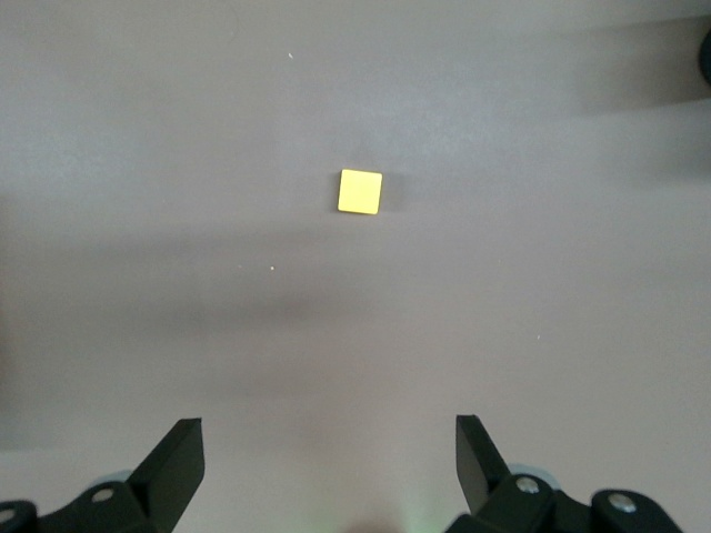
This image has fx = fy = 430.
Question: How much distance separates the camera from the block @ column 360, row 191?
A) 43.3 inches
B) 21.1 inches
Answer: B

Question: How far does point column 22, row 112 lie from the point of view of this shot?
A) 11.2 inches
B) 21.6 inches
C) 5.8 inches
D) 3.0 inches
Answer: B

Question: Tell me the distance from the camera to point column 588, row 158.
A) 22.0 inches
B) 11.4 inches
Answer: A

Question: Distance from camera: which is greater, point column 454, row 24 or point column 479, row 415?
A) point column 479, row 415
B) point column 454, row 24
Answer: A

